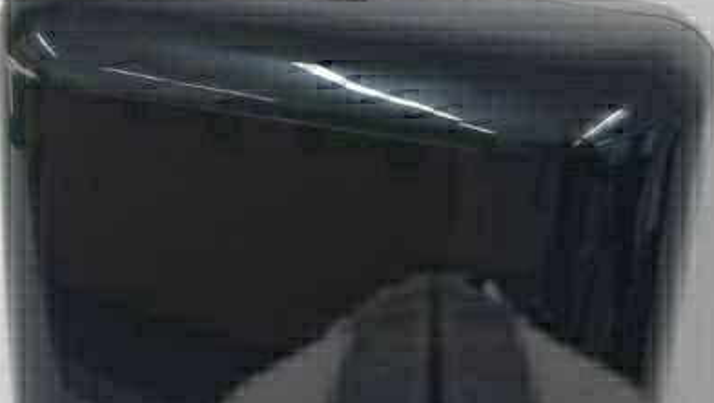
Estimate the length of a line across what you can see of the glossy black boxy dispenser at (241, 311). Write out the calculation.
Real size: about 28.6 cm
Opposite edges: (11, 303), (668, 327)
Size in the image = sqrt((668 - 11)^2 + (327 - 303)^2) = 657 px
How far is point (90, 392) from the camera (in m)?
0.53
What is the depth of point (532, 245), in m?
0.46
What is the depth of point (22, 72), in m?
0.49
